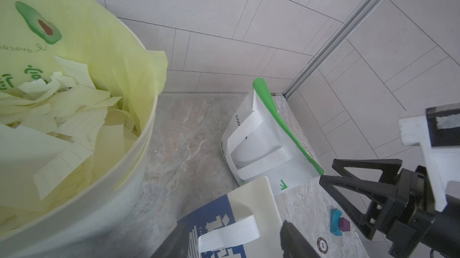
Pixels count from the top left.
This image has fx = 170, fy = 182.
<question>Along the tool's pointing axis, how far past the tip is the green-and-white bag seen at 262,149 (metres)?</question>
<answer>0.233 m</answer>
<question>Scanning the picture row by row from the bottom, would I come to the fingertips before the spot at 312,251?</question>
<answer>No</answer>
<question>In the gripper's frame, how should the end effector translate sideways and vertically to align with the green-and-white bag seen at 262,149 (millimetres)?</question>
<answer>Right 54 mm, down 99 mm</answer>
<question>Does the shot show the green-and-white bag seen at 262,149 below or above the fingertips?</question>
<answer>Above</answer>
